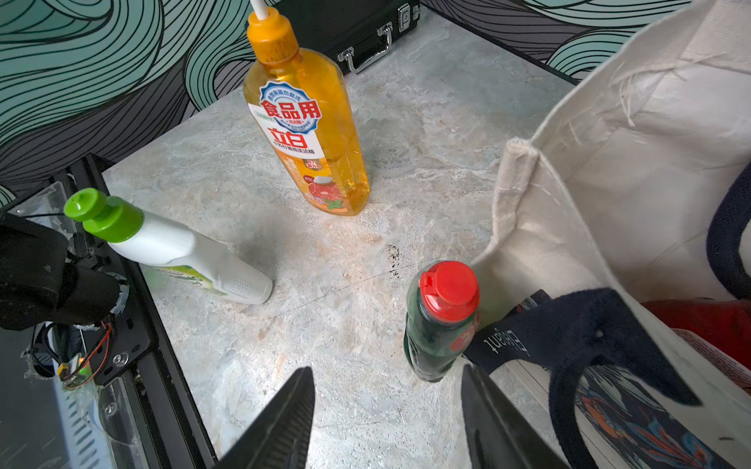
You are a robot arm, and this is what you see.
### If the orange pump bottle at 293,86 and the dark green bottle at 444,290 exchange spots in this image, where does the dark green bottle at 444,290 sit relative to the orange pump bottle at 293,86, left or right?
left

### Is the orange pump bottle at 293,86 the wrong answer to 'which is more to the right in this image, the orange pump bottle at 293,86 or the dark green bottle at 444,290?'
yes

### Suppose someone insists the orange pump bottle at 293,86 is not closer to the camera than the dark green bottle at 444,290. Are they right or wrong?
right

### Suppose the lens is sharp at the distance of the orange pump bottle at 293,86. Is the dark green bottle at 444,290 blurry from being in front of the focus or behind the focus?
in front of the focus

